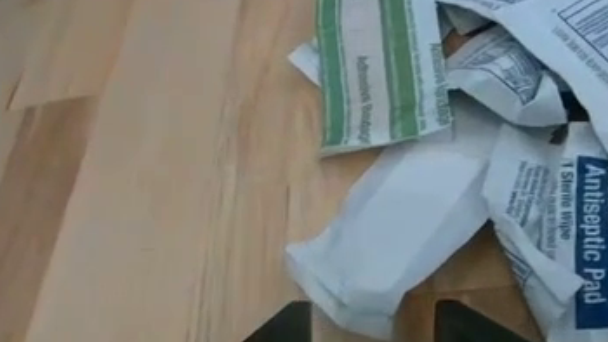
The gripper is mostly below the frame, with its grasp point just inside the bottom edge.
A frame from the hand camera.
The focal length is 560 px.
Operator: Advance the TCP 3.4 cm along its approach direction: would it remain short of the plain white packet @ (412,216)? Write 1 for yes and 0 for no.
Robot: 0
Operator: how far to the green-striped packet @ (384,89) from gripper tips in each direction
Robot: Right by 0.5 cm, then up by 4.1 cm, then forward by 4.9 cm.
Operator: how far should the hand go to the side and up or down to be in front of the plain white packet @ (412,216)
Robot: Right by 0.8 cm, then up by 1.8 cm.
